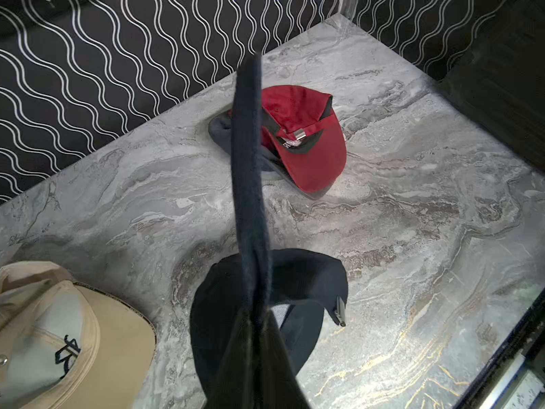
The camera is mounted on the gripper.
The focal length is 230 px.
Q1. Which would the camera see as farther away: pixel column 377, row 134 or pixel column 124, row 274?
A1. pixel column 377, row 134

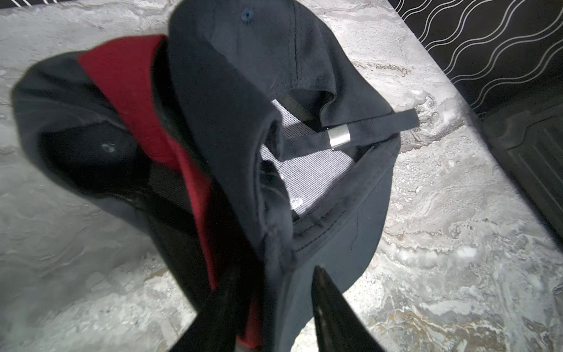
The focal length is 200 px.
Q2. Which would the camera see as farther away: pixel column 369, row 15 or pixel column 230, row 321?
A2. pixel column 369, row 15

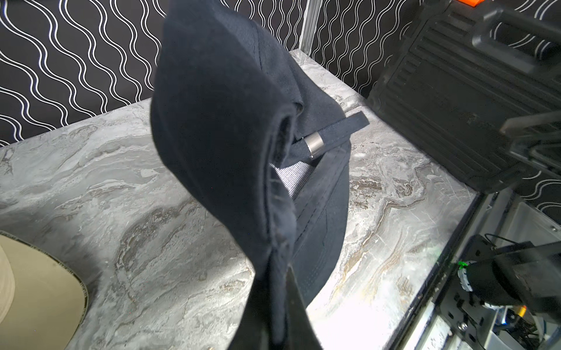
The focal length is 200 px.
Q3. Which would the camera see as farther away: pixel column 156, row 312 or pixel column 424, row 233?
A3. pixel column 424, row 233

